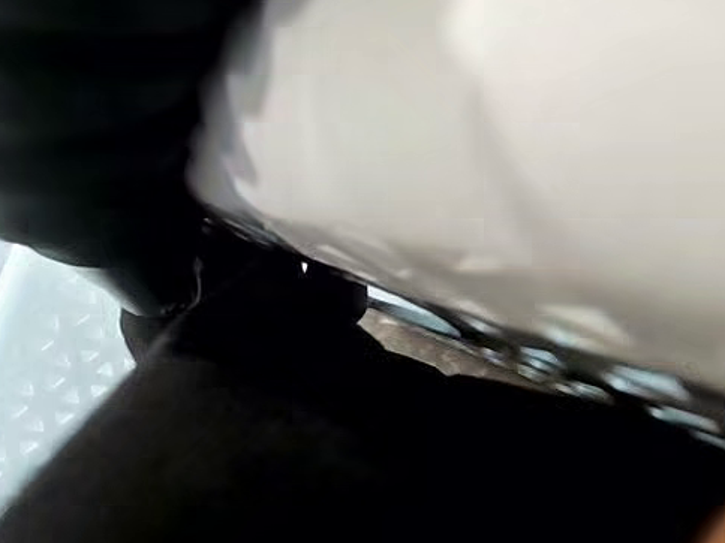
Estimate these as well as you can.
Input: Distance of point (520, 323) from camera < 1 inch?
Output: Nope.
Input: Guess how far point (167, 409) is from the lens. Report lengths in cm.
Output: Roughly 5.9 centimetres from the viewpoint.
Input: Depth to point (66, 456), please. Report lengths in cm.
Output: Maybe 5.8 centimetres.
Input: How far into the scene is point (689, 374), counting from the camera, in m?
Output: Estimated at 0.048 metres.
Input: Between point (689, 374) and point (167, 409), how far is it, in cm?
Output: Just about 6.0 centimetres.
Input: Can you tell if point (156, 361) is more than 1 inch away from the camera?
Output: Yep.
